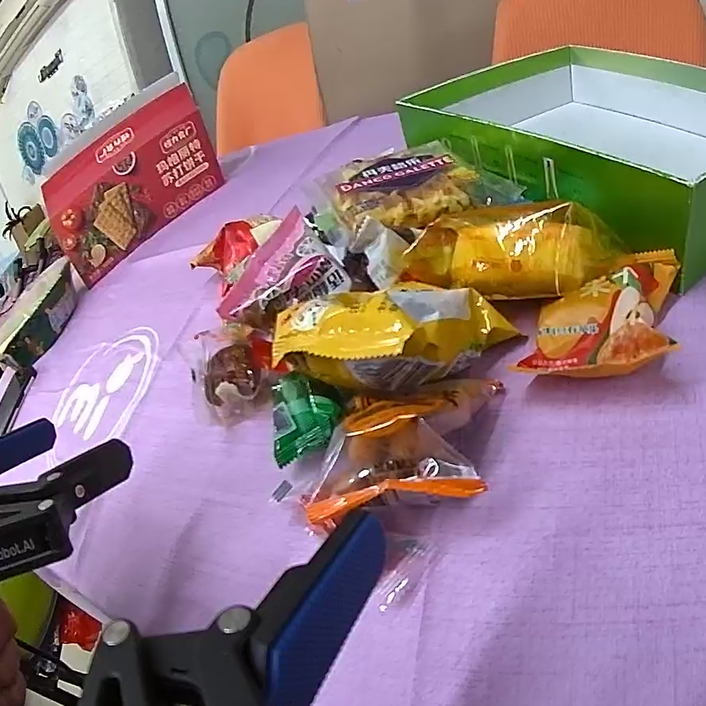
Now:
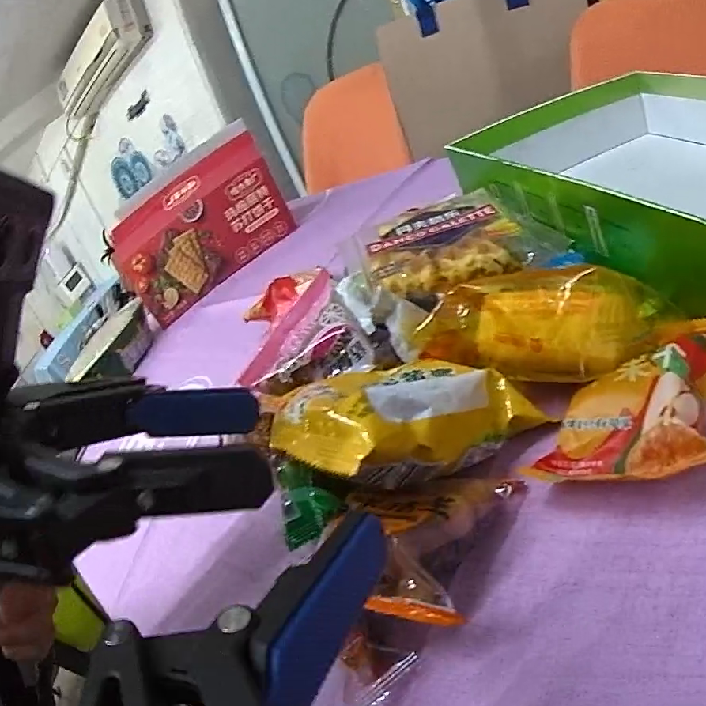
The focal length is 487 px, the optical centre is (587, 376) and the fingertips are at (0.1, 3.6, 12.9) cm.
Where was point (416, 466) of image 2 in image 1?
[421, 365]
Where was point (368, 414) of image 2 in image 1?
[394, 311]
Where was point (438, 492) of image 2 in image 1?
[437, 390]
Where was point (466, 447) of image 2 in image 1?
[457, 352]
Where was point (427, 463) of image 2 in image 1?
[430, 362]
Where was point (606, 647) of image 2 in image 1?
[598, 509]
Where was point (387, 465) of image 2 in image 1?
[403, 360]
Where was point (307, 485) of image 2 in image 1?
[308, 395]
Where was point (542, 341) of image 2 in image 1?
[521, 262]
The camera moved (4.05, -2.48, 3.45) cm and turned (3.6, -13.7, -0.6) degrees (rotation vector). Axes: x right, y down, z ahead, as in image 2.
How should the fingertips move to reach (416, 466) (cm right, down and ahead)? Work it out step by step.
Same point in image 1: (421, 365)
Lens distortion: small
Without the rotation = (421, 365) rotated by (-3.6, 13.7, 0.6) degrees = (543, 394)
Disparity in x = 543 - 416 = 127 px
Pixels from centre = 543 - 587 = -44 px
Depth = (focal length · move right - pixels from centre · move ahead) / disparity = (487 · 4.05 - (-44) · 3.45) / 127 = (1972.35 - (-151.8)) / 127 = 2124.15 / 127 = 16.7 cm
Right of the camera ≈ -6.2 cm
Down from the camera ≈ 3.3 cm
Offset = (right, down, depth) - fingertips = (-6.2, 3.3, 16.7) - (0.1, 3.6, 12.9) = (-6.3, -0.3, 3.8) cm
Between the fingers? no
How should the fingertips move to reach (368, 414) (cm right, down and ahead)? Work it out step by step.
Same point in image 1: (394, 311)
Lens distortion: large, but it has little effect on this depth
Without the rotation = (394, 311) rotated by (-3.6, 13.7, 0.6) degrees = (521, 344)
Disparity in x = 521 - 368 = 153 px
Pixels from centre = 521 - 587 = -66 px
Depth = (focal length · move right - pixels from centre · move ahead) / disparity = (487 · 4.05 - (-66) · 3.45) / 153 = (1972.35 - (-227.7)) / 153 = 2200.05 / 153 = 14.4 cm
Right of the camera ≈ -7.0 cm
Down from the camera ≈ 1.2 cm
Offset = (right, down, depth) - fingertips = (-7.0, 1.2, 14.4) - (0.1, 3.6, 12.9) = (-7.1, -2.4, 1.5) cm
Between the fingers? no
